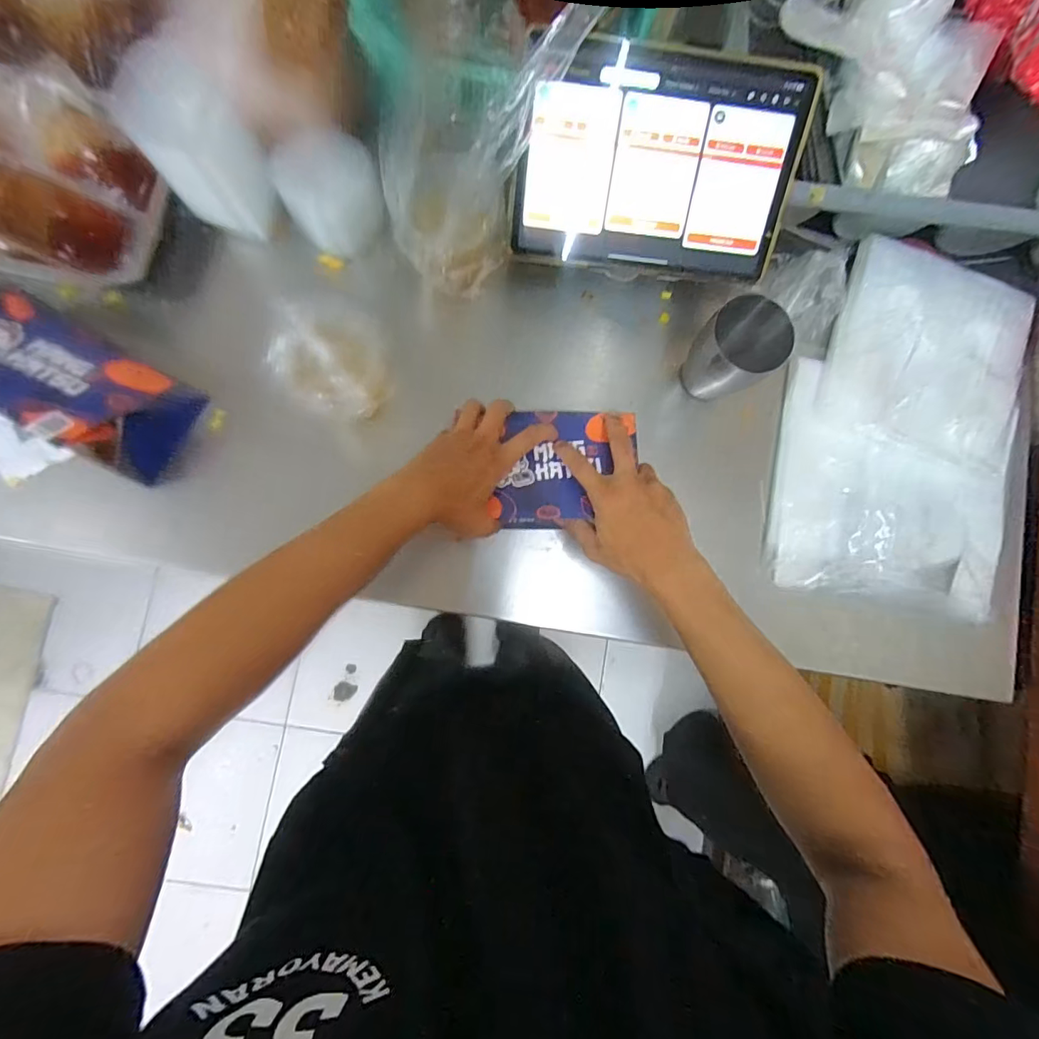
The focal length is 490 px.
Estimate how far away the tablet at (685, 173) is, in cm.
45.6
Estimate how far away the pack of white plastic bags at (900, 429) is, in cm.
54.3
